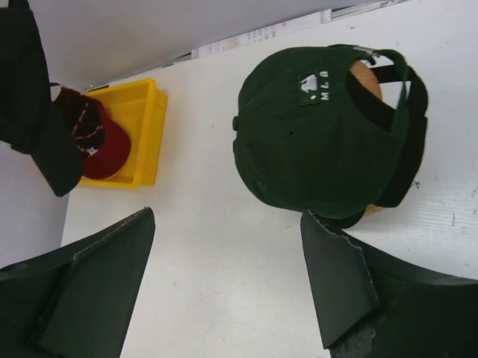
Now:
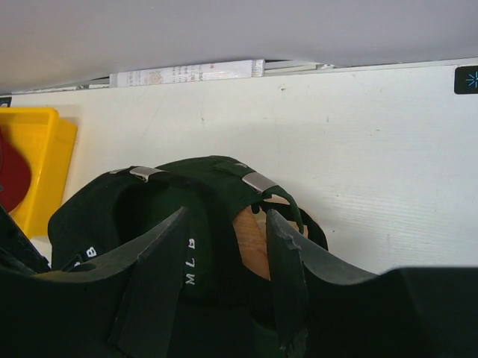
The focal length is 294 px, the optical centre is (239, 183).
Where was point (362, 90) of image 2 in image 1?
[429, 12]
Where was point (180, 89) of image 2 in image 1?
[257, 48]
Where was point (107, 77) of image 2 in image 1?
[190, 54]
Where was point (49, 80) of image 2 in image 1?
[140, 64]
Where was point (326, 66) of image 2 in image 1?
[390, 2]
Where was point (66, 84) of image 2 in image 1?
[152, 67]
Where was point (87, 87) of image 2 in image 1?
[172, 65]
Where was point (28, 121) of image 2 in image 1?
[126, 99]
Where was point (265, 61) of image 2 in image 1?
[332, 10]
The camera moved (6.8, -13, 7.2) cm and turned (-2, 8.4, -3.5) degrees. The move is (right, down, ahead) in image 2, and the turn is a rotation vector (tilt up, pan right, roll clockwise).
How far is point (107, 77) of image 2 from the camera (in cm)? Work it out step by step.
In image 1: (190, 54)
Lens distortion: small
Corrected for the turn = (190, 54) rotated by (2, -8.4, 3.5) degrees = (152, 33)
Shift in x = 152 − 107 = 45 px
Pixels from centre = 152 − 239 = -87 px
Depth = (focal length × move right − pixels from centre × move ahead) ÷ shift = (294 × 6.8 − (-87) × 7.2) ÷ 45 = (1999.2 − (-626.4)) ÷ 45 = 2625.6 ÷ 45 = 58.3 cm
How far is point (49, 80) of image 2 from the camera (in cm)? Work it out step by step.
In image 1: (140, 64)
Lens distortion: small
Corrected for the turn = (140, 64) rotated by (2, -8.4, 3.5) degrees = (96, 36)
Shift in x = 96 − 49 = 47 px
Pixels from centre = 96 − 239 = -143 px
Depth = (focal length × move right − pixels from centre × move ahead) ÷ shift = (294 × 6.8 − (-143) × 7.2) ÷ 47 = (1999.2 − (-1029.6)) ÷ 47 = 3028.8 ÷ 47 = 64.4 cm
